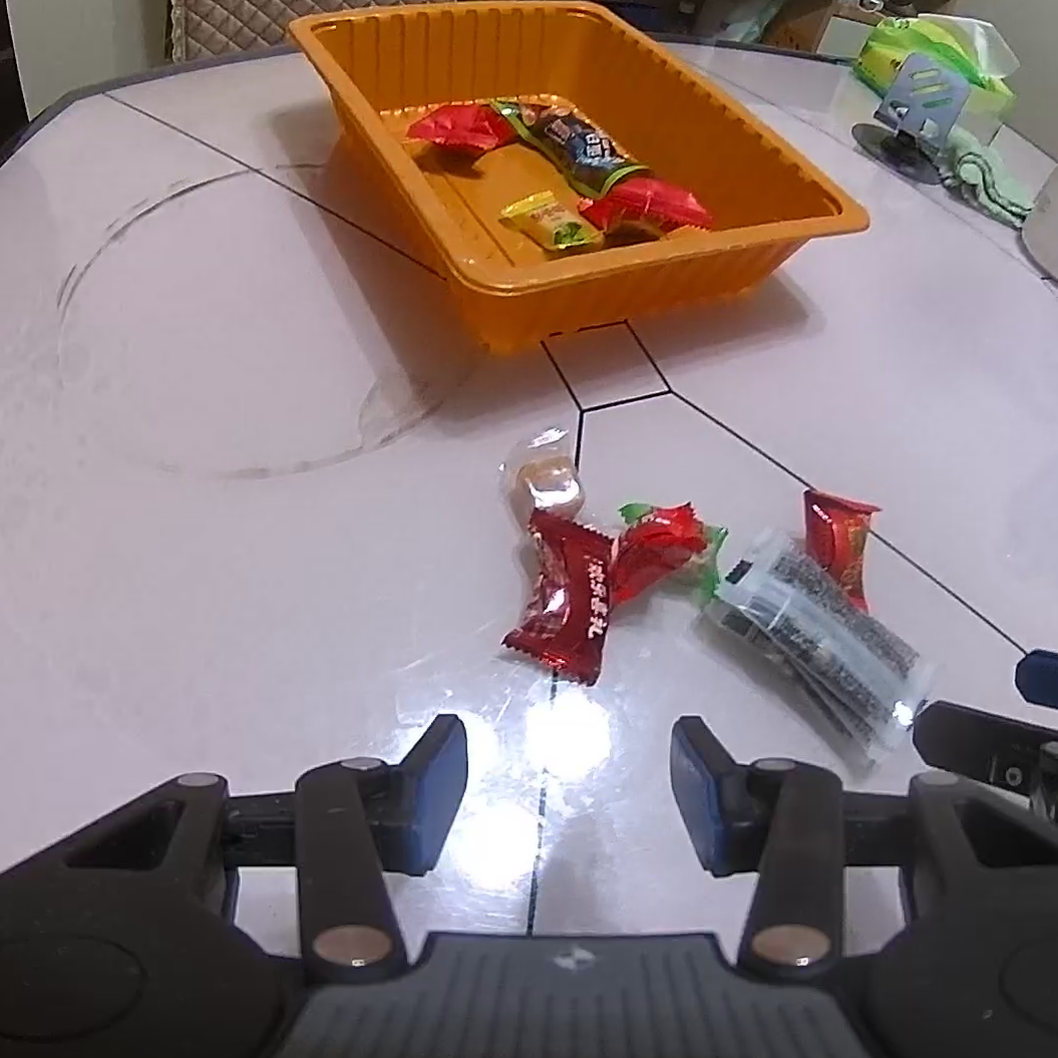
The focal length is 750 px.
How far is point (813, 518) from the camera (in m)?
0.281
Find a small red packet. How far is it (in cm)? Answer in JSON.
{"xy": [661, 542], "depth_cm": 24.0}
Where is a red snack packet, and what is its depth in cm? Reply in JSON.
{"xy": [567, 614], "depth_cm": 24.3}
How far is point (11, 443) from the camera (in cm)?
24.4
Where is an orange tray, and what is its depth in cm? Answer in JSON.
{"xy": [388, 66], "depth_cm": 37.5}
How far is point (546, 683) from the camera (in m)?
0.248
